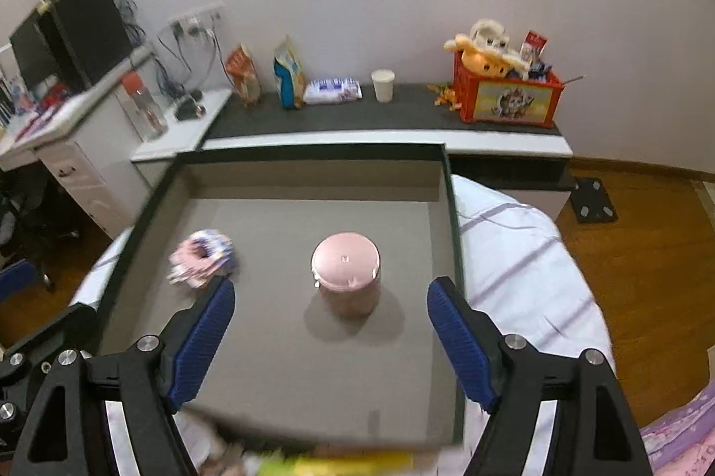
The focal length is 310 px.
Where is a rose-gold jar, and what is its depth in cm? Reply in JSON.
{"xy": [344, 259], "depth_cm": 20.0}
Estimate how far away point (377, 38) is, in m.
0.93
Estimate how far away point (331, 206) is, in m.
0.30
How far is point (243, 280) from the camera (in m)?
0.26
